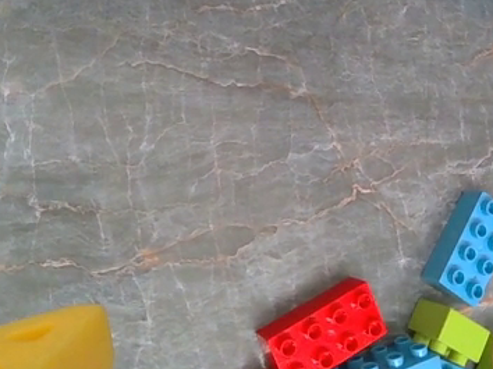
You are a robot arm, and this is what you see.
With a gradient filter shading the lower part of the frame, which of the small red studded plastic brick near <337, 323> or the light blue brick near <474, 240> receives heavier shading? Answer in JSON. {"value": "the small red studded plastic brick"}
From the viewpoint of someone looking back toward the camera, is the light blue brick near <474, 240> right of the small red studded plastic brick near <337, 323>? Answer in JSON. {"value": "no"}
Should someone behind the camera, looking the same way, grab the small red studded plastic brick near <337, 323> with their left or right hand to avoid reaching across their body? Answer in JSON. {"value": "right"}
